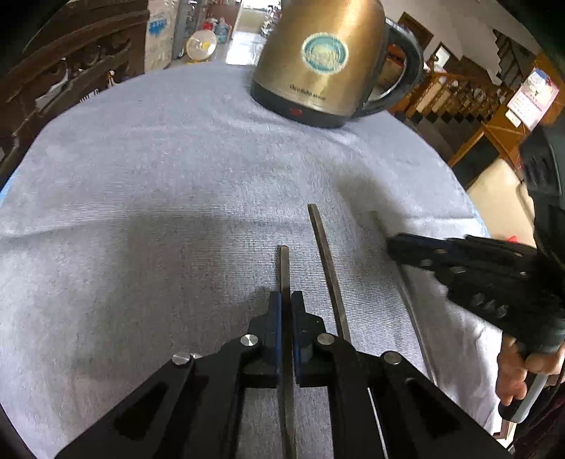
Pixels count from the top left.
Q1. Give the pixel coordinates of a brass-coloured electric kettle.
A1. (328, 60)

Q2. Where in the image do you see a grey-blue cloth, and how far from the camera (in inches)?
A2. (159, 212), 5.4 in

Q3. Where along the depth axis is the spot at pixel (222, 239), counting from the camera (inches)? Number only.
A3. 5.6

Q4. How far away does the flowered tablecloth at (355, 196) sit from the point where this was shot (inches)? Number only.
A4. not in frame

